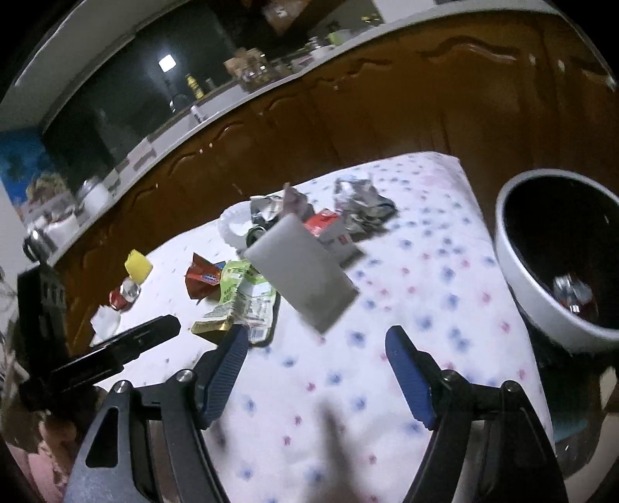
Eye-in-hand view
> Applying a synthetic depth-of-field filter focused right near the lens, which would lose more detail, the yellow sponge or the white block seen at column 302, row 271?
The yellow sponge
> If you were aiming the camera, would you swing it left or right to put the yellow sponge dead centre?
Left
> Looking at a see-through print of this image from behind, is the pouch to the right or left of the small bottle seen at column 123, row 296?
Left
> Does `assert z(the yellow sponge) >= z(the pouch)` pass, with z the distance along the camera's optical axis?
Yes
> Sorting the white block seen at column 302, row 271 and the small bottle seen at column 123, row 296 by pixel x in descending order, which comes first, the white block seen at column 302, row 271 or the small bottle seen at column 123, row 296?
The white block
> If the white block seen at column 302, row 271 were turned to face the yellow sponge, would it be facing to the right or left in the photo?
Left
